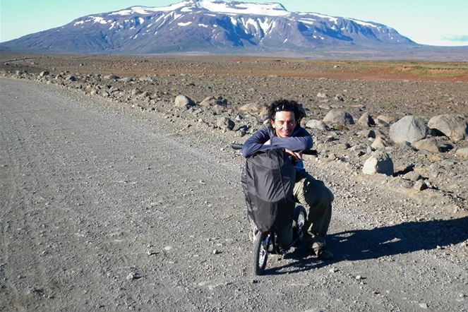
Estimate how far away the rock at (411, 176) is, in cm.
802.3
